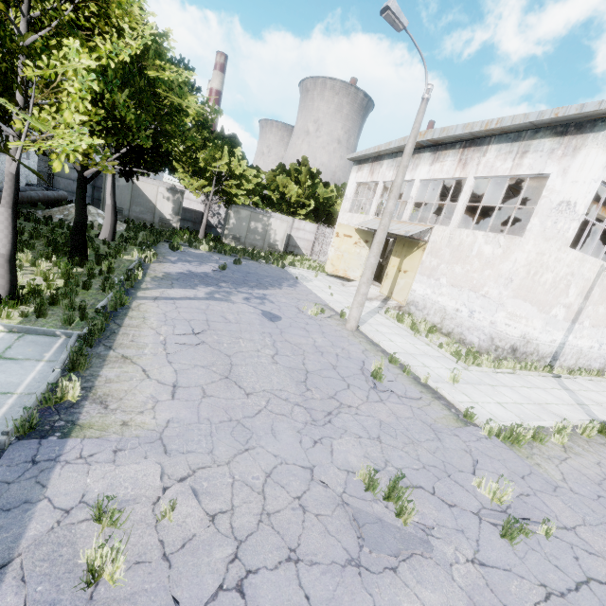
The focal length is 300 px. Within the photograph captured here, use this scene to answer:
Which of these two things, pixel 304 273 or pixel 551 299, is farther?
pixel 304 273

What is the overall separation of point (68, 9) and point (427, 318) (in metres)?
17.1

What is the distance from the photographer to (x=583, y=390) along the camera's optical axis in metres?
12.9

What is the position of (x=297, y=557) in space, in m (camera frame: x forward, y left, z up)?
(3.44, 0.06, -2.89)

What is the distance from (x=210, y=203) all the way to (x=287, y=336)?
1840 cm

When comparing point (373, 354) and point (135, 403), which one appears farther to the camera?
point (373, 354)

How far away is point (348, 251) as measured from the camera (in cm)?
2328

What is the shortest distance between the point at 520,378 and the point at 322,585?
12360 millimetres

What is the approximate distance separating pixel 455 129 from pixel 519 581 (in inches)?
732

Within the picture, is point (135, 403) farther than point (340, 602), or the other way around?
point (135, 403)

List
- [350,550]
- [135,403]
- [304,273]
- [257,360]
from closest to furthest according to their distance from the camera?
[350,550]
[135,403]
[257,360]
[304,273]

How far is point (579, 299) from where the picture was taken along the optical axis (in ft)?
44.4

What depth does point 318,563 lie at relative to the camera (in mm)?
3430

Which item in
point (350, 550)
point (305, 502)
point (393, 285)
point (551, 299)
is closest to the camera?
point (350, 550)

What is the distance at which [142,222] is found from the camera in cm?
2355

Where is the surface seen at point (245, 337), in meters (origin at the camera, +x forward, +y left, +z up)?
(8.82, 1.67, -1.01)

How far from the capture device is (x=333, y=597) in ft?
10.4

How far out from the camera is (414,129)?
10477mm

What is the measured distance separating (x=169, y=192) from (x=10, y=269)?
18.9 metres

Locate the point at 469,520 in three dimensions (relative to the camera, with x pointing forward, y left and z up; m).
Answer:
(4.60, -2.52, -3.30)

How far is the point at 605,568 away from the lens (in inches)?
174

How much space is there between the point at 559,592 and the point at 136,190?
89.9ft

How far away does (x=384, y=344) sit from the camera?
11.7 metres
